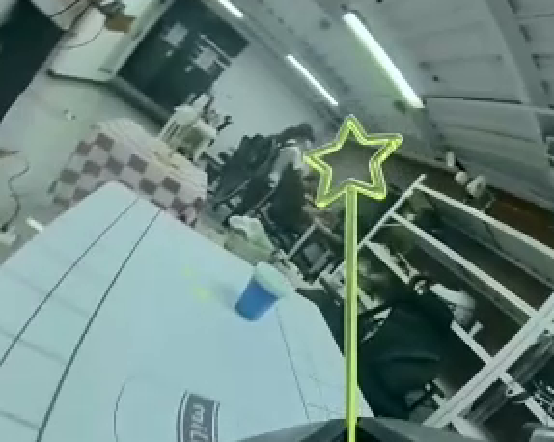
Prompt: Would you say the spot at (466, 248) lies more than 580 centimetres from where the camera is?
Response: No.

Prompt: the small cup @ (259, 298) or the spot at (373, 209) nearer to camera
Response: The small cup @ (259, 298).

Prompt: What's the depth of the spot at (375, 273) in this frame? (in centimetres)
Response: ~289.5 centimetres.

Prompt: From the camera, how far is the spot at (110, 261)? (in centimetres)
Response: ~39.6 centimetres.

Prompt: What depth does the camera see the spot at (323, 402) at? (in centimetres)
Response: ~41.2 centimetres.

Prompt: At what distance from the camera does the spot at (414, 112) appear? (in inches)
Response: ~148.3 inches.

